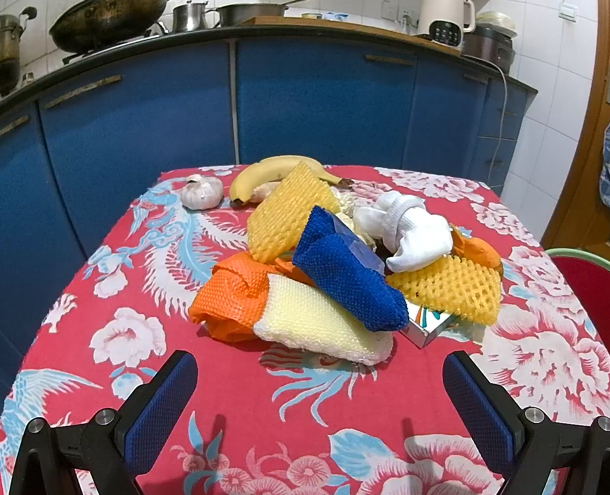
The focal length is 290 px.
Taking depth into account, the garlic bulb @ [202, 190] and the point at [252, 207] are six centimetres apart.
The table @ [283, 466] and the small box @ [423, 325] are thirteen centimetres apart.
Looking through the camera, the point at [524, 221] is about one hundred thirteen centimetres away.
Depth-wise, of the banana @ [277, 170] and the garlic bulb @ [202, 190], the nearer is the garlic bulb.
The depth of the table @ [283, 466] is thirteen centimetres.
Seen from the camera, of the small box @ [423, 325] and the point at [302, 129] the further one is the point at [302, 129].
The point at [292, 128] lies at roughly sixty centimetres from the camera.
